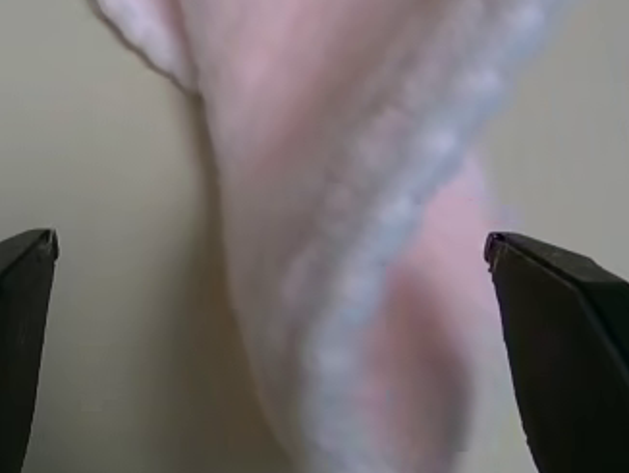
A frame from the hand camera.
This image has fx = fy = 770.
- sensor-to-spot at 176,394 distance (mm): 156
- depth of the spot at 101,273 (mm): 160
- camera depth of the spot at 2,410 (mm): 91
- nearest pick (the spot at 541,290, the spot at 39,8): spot at 541,290
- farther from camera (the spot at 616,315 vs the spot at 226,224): spot at 226,224
